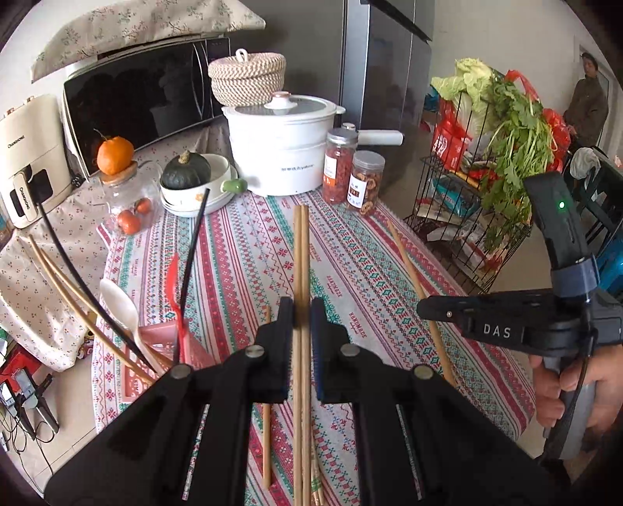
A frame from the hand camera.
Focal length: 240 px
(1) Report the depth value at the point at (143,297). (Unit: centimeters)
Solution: 30.6
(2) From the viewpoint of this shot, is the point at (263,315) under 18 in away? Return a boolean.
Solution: True
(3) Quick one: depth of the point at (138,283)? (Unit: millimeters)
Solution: 326
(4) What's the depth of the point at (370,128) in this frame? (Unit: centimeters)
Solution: 64.6
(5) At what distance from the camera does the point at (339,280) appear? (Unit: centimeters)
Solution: 35.1
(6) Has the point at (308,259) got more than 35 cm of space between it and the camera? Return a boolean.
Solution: False
